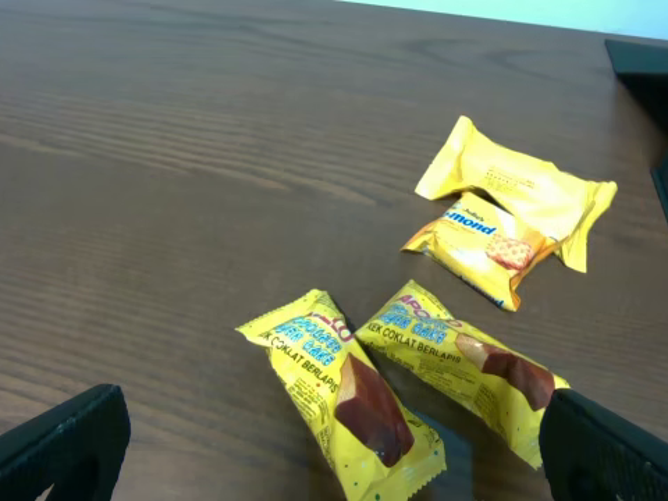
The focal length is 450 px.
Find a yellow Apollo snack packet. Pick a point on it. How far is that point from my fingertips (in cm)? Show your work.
Where the fingertips would meet: at (327, 411), depth ≈ 9.5 cm
Yellow Apollo snack packet: at (558, 201), depth ≈ 27.9 cm
Forward = object depth - fingertip depth = 27.9 - 9.5 = 18.4 cm
Right of the fingertips ≈ 14.2 cm
Down from the fingertips ≈ -6.5 cm
Distance = √(forward² + right² + down²) = √(18.4² + 14.2² + (-6.5)²) = 24.1 cm
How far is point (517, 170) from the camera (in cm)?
29.0
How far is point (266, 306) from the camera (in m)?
0.26
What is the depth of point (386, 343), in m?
0.22
